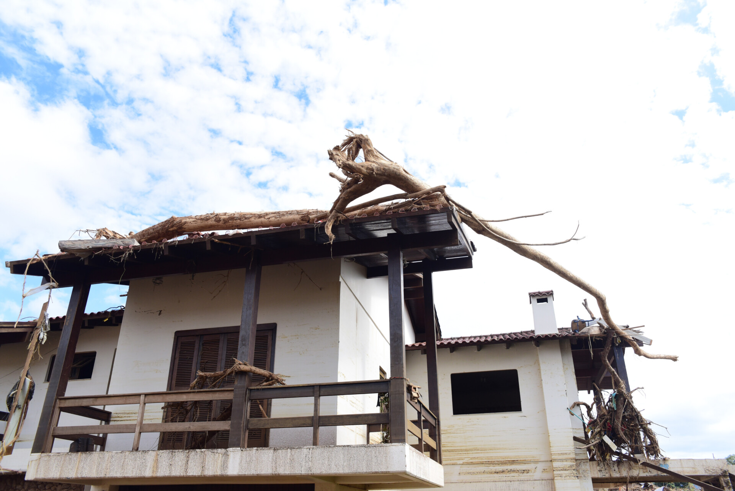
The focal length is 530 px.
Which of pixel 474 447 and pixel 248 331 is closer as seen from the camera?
pixel 248 331

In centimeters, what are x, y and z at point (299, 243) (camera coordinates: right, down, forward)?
(-109, -3, 853)

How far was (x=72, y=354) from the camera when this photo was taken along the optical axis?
29.6 ft

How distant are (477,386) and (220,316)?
6.42m

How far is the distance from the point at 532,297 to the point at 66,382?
10343 millimetres

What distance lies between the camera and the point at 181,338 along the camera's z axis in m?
9.80

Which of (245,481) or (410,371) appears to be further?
(410,371)

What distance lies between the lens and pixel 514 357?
12625 mm

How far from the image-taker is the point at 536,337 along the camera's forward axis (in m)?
12.0

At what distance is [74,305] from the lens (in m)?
9.27

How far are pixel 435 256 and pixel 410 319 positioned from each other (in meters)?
5.76

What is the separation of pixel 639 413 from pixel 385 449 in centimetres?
728

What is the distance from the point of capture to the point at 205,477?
711cm

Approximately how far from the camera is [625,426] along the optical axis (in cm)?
1117

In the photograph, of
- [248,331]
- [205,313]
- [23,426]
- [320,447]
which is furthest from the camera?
[23,426]

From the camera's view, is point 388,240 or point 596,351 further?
point 596,351

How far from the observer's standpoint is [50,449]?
8.04 meters

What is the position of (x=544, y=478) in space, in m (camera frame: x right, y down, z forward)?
(3.79, 4.99, 11.38)

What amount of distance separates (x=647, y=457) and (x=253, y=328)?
8564mm

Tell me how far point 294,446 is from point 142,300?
14.9 feet

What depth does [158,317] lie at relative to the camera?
399 inches

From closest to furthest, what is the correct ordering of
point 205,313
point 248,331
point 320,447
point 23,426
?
point 320,447 → point 248,331 → point 205,313 → point 23,426

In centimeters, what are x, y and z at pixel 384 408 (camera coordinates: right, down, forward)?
(31, 288, 938)
